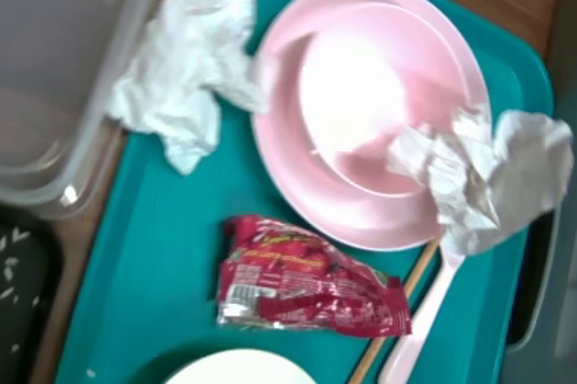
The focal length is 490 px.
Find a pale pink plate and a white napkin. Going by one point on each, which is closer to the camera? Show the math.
Pale pink plate: pixel (380, 224), depth ~ 34.5 cm
White napkin: pixel (191, 62), depth ~ 27.9 cm
Depths: 27.9 < 34.5
Answer: white napkin
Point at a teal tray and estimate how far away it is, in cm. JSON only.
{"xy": [141, 330], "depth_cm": 29.6}
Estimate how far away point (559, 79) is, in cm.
39.6
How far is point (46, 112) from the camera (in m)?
0.283
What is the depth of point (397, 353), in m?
0.345
